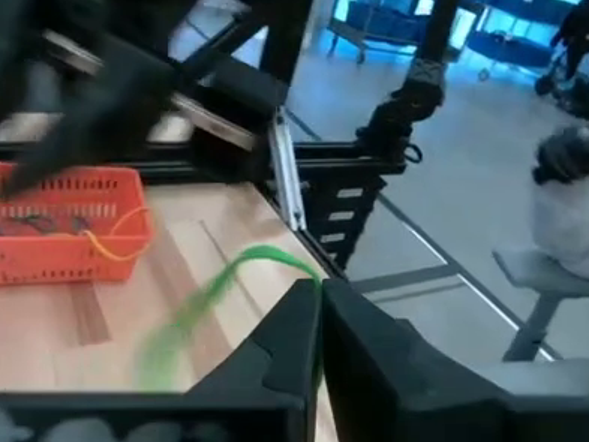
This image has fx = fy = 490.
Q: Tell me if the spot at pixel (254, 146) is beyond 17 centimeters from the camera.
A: Yes.
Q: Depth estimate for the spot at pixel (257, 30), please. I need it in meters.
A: Its depth is about 0.518 meters.
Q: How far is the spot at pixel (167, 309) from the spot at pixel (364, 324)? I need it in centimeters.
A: Straight line: 36.0 centimeters.
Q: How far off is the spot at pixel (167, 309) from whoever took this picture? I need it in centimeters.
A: Close to 41.5 centimeters.
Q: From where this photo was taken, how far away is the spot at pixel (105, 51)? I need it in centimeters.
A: Depth: 19.5 centimeters.
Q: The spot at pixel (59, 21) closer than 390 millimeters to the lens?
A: Yes.
